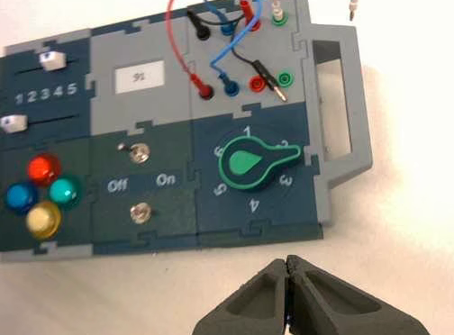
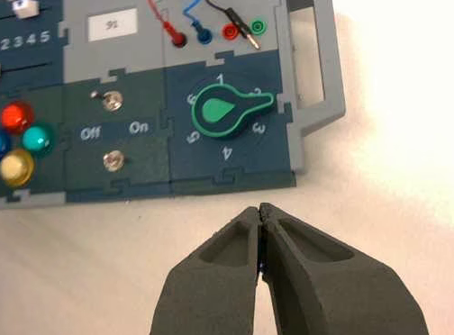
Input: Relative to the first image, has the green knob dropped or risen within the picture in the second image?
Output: risen
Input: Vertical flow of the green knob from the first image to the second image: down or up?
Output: up
